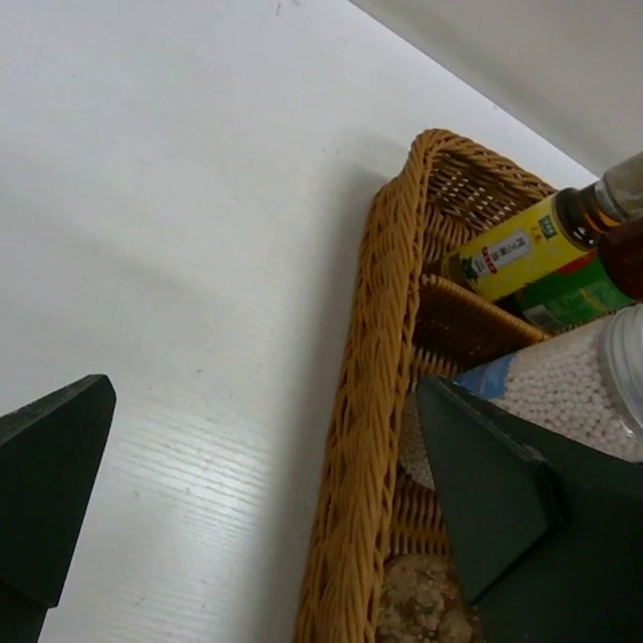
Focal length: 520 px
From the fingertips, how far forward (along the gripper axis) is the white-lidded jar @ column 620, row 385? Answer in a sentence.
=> Along the gripper's pointing direction, the white-lidded jar @ column 620, row 385 lies ahead of the fingertips by 20 millimetres.
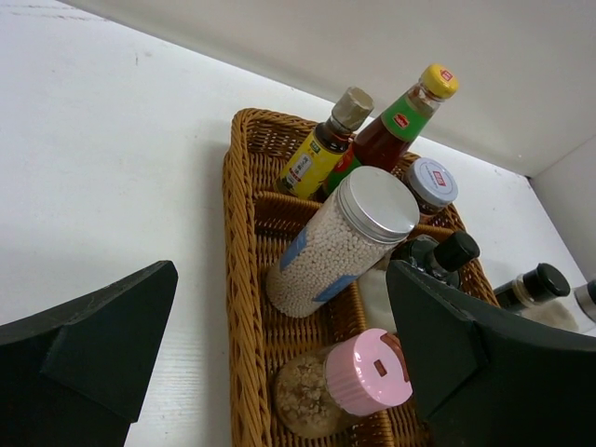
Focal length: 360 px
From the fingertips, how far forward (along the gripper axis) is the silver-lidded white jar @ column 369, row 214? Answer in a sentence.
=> Along the gripper's pointing direction, the silver-lidded white jar @ column 369, row 214 lies ahead of the fingertips by 70 millimetres.
